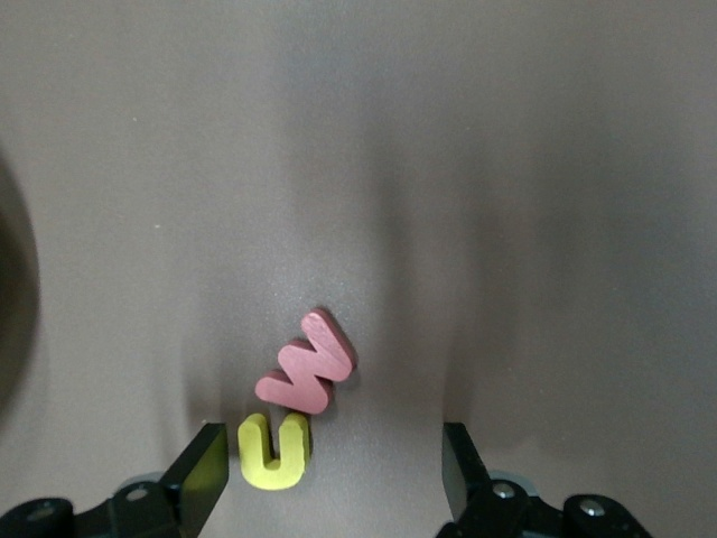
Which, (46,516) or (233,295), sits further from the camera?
(233,295)

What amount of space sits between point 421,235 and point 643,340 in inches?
3.22

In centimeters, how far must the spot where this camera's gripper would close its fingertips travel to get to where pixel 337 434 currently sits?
1.3

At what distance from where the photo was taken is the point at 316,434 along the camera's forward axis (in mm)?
154

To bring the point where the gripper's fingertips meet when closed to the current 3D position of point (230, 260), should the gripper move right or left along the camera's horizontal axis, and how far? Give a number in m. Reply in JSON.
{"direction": "left", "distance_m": 0.037}

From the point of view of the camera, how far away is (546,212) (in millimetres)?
145

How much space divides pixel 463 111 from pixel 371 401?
0.343 ft

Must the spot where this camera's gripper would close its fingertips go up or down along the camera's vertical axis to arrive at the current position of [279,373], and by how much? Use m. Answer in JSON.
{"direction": "up", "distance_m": 0.027}

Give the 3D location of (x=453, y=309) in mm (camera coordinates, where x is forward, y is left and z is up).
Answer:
(149, -31, -12)

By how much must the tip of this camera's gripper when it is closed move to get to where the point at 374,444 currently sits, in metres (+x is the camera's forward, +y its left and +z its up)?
(-0.012, -0.015, 0.002)

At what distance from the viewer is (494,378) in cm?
14.8

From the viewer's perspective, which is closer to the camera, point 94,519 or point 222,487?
point 94,519

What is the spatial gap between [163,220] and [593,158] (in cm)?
15.1

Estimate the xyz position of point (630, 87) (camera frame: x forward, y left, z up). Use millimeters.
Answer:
(142, -89, 62)

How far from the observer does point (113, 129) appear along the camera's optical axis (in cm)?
15.7

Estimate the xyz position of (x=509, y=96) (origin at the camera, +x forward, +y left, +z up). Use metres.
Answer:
(0.145, -0.050, 0.060)

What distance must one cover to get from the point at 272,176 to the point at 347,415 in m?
0.088

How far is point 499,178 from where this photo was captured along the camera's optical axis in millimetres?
146

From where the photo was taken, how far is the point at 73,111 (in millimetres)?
158

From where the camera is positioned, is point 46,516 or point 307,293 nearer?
point 46,516

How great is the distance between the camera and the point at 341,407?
15.3 centimetres

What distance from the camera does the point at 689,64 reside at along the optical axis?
14.1 centimetres

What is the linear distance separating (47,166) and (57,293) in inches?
1.85

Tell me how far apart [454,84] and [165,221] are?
0.369ft

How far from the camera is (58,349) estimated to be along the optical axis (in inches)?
6.33
